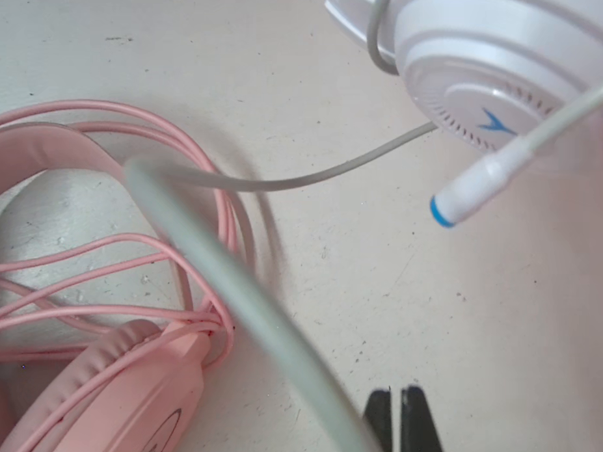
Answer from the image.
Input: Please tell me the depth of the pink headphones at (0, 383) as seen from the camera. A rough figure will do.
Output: 12in
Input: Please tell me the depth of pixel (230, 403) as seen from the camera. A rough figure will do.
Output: 12in
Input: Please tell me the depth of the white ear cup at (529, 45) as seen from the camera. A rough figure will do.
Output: 4in
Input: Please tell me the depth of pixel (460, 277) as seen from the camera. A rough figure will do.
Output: 13in
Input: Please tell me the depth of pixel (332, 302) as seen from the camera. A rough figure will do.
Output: 12in
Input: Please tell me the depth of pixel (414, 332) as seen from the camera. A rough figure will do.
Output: 12in
